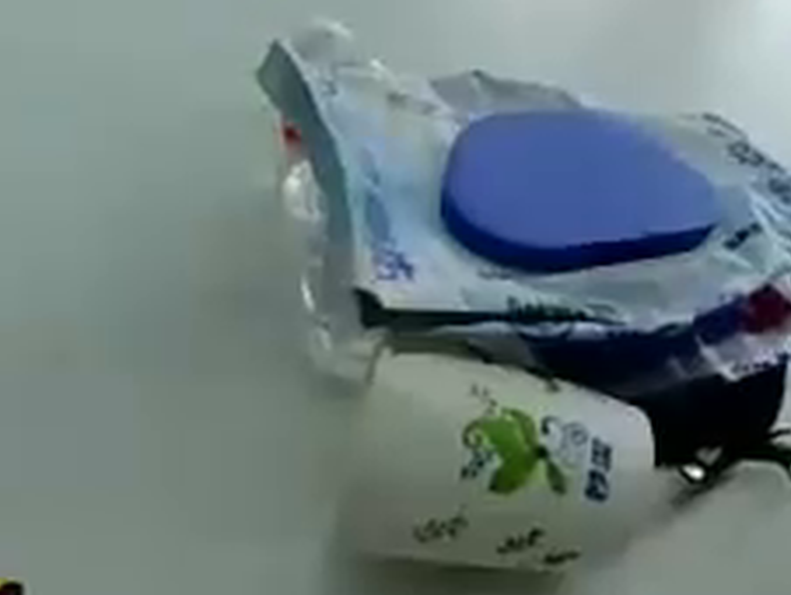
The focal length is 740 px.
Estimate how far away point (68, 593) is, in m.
0.182
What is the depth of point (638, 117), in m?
0.294
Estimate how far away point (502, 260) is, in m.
0.220
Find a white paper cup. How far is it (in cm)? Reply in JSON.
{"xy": [488, 463], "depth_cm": 17.9}
